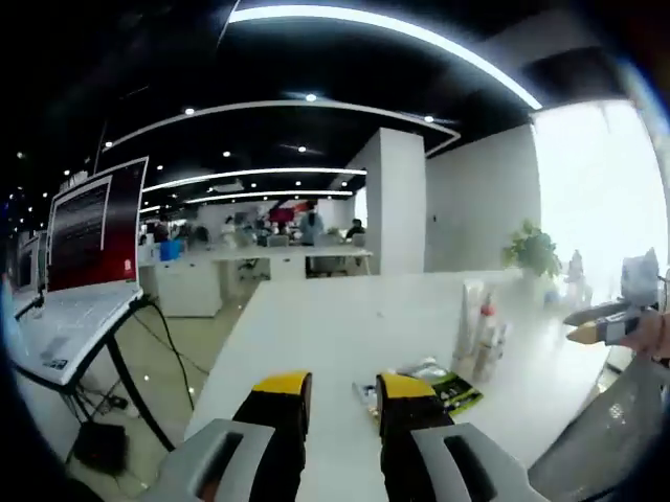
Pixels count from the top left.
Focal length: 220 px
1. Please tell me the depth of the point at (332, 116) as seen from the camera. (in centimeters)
256.9cm
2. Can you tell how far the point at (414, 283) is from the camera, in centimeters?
107.3cm
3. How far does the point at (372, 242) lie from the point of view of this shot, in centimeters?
305.4cm
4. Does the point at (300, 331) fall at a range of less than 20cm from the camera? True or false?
false
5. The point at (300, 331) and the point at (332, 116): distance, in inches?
121.5in
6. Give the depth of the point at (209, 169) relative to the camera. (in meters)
3.941m
